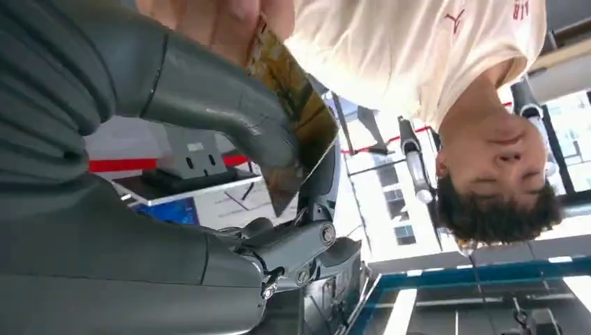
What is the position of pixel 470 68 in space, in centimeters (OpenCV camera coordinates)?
(33.8, -19.6, 58.1)

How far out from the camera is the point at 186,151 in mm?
1154

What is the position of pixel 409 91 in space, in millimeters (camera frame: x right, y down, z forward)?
(219, -152, 581)

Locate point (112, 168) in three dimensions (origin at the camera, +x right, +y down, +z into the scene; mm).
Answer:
(-734, -4, 1199)

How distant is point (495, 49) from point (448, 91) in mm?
125

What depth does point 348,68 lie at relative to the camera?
21.70 inches

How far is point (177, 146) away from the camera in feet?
3.717

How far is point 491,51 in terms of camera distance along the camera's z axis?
1.925 ft

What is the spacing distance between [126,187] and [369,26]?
96.0 centimetres

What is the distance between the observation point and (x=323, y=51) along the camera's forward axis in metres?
0.534

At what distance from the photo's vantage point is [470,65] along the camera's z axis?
1.903ft

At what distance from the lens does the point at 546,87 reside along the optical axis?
85.81 inches

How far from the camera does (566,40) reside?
1899mm

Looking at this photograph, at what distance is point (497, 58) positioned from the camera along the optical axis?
0.592 metres

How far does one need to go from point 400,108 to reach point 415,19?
0.538ft
